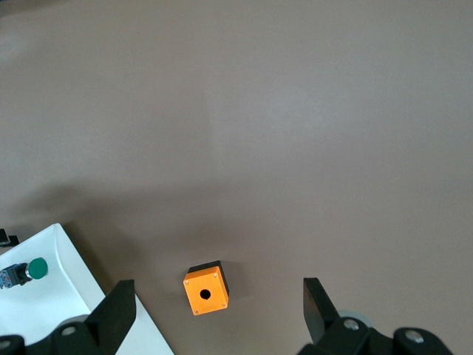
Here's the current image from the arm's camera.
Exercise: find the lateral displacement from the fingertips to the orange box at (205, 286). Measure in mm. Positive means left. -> 51
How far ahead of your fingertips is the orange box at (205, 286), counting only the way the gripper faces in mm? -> 391
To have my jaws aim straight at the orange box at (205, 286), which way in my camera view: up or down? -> down
